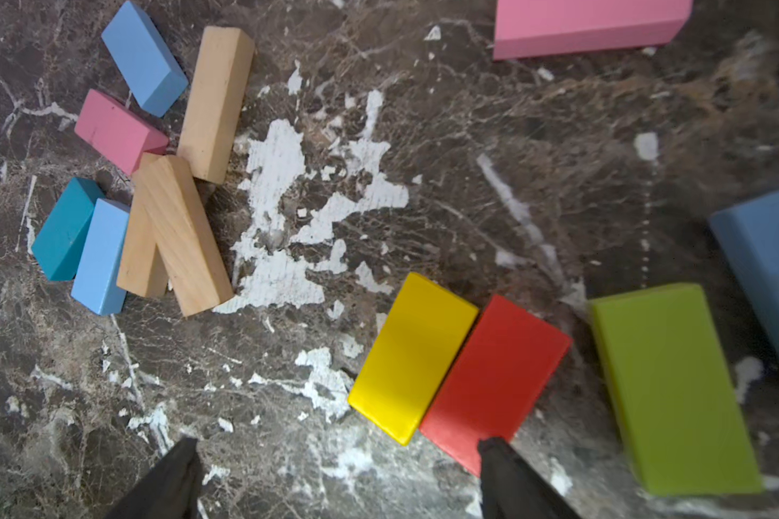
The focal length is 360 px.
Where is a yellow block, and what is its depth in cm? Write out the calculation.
Position in the image: (429, 323)
Opposite edges: (374, 423), (445, 289)
Size in the image = √((445 - 374)² + (423 - 289)²) = 152 px
Physical size ≈ 6.0 cm
Distance = focal length × physical size / size in the image = 360 × 6.0 / 152 = 14.2 cm
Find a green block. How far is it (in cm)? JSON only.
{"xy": [664, 363], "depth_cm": 11.7}
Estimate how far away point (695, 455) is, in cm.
11.4
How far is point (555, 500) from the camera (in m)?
0.07
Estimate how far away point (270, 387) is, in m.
0.19
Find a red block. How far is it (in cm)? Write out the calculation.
Position in the image: (514, 348)
Opposite edges: (450, 455), (534, 316)
Size in the image = √((534 - 450)² + (455 - 316)²) = 162 px
Physical size ≈ 5.9 cm
Distance = focal length × physical size / size in the image = 360 × 5.9 / 162 = 13.1 cm
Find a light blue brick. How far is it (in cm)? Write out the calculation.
Position in the image: (157, 83)
Opposite edges: (116, 14), (171, 105)
Size in the image = √((171 - 116)² + (105 - 14)²) = 106 px
Physical size ≈ 6.4 cm
Distance = focal length × physical size / size in the image = 360 × 6.4 / 106 = 21.7 cm
